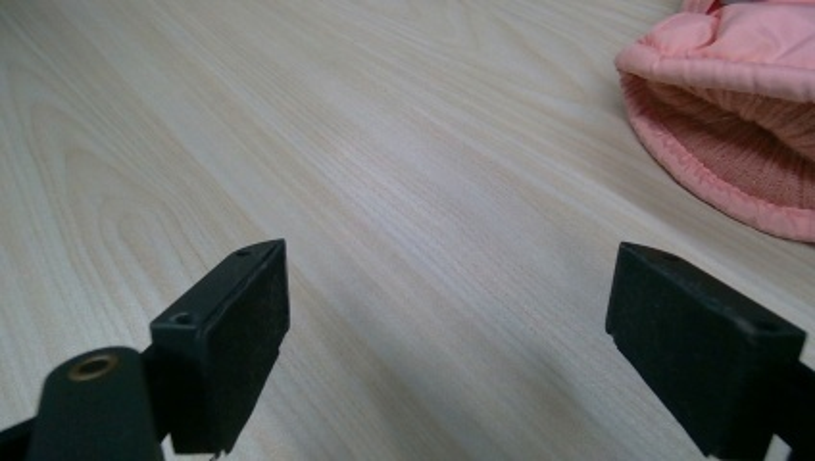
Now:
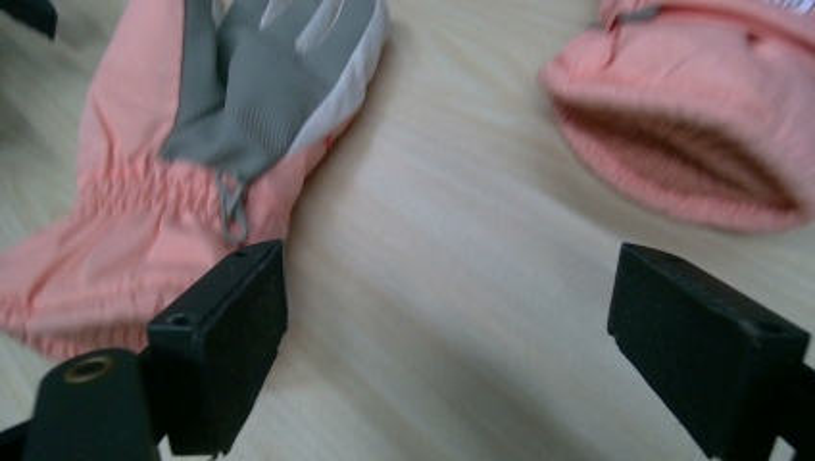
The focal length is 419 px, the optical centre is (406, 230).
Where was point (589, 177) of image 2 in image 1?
[662, 177]
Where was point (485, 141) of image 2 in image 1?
[546, 128]
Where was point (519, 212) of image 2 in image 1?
[582, 205]
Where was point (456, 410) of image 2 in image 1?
[498, 419]
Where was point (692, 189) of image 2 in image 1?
[791, 198]
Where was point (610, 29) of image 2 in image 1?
[708, 11]
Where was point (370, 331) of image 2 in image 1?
[401, 316]
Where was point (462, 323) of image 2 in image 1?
[510, 319]
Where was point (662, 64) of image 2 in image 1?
[781, 42]
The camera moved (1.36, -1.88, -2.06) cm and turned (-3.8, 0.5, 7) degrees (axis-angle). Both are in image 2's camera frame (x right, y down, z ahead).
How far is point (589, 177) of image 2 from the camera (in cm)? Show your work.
Match in image 1: (662, 177)
Lens distortion: small
Corrected for the turn = (662, 177) rotated by (3.8, -0.5, -7) degrees = (650, 118)
Shift in x = 650 - 589 = 61 px
Pixels from centre = 650 - 406 = 244 px
Depth = (focal length * move right - pixels from centre * move ahead) / shift = (419 * 1.36 - 244 * (-2.06)) / 61 = (569.84 - (-502.64)) / 61 = 1072.48 / 61 = 17.6 cm
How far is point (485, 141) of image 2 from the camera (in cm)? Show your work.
Match in image 1: (546, 128)
Lens distortion: small
Corrected for the turn = (546, 128) rotated by (3.8, -0.5, -7) degrees = (529, 82)
Shift in y = 82 - 141 = -59 px
Pixels from centre = 82 - 230 = -148 px
Depth = (focal length * move down - pixels from centre * move ahead) / shift = (419 * (-1.88) - (-148) * (-2.06)) / (-59) = (-787.72 - 304.88) / (-59) = -1092.6 / (-59) = 18.5 cm
